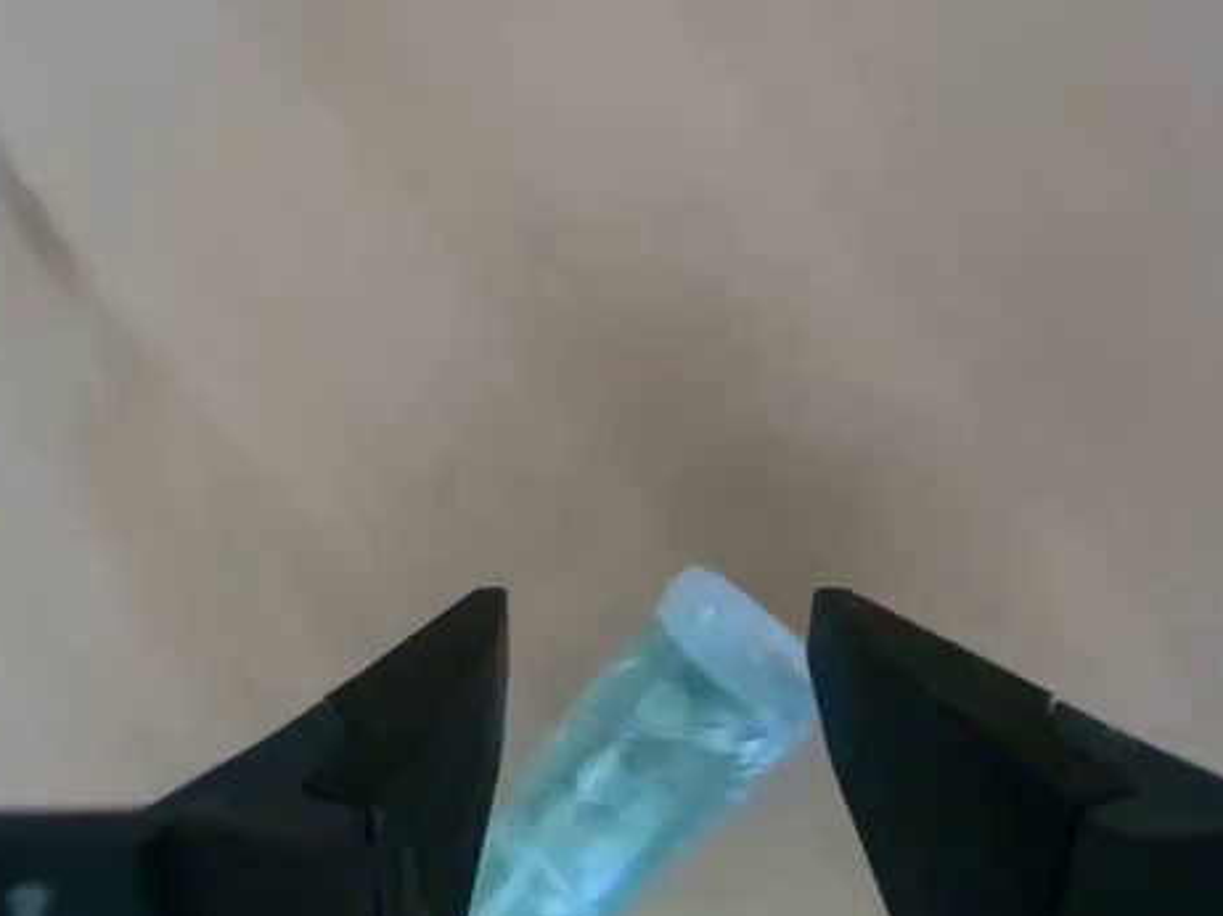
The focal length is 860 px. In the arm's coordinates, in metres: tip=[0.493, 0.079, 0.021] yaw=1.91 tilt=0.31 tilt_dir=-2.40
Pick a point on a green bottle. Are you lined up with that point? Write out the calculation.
Green bottle: pixel (639, 755)
Spot straight below the gripper: (689, 577)
Error right in the image ~ -0.007 m
Error up in the image ~ -0.027 m
Image right, in the arm's axes = (cos(yaw), sin(yaw)) = (cos(1.91), sin(1.91)) = (-0.333, 0.943)
Image up, in the arm's axes = (-sin(yaw), cos(yaw)) = (-0.943, -0.333)
Move = error right * image right + error up * image up = -0.007 * (-0.333, 0.943) + (-0.027) * (-0.943, -0.333) = (0.028, 0.002) m
New position = tip + move = (0.493, 0.079) + (0.028, 0.002) = (0.521, 0.081) m
Length of the move = sqrt(0.028**2 + 0.002**2) = 0.028 m
Lined up (within 0.02 m)? 0.028 >= 0.02, so no
